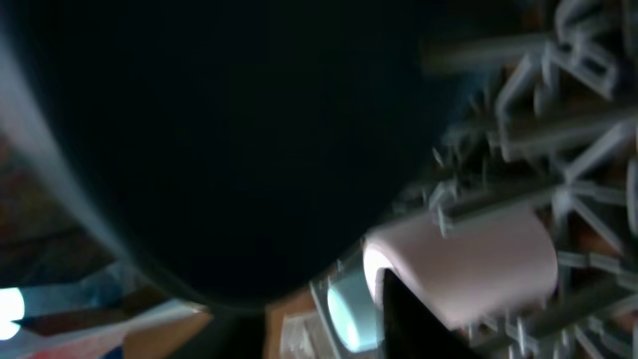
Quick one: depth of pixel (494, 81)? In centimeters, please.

Relative to the camera, pixel (494, 81) sits at a depth of 19.2 centimeters.

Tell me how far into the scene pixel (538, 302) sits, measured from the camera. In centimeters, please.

From the lens, pixel (538, 302) is about 18.0 centimeters away.

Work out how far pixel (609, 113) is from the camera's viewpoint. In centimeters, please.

Pixel (609, 113) appears at a camera distance of 13.7 centimeters.

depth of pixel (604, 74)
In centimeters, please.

From the lens, pixel (604, 74) is about 14.2 centimeters away.

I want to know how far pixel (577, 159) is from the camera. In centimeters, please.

Pixel (577, 159) appears at a camera distance of 15.6 centimeters.

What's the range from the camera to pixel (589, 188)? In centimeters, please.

Pixel (589, 188) sits 15.4 centimeters from the camera.

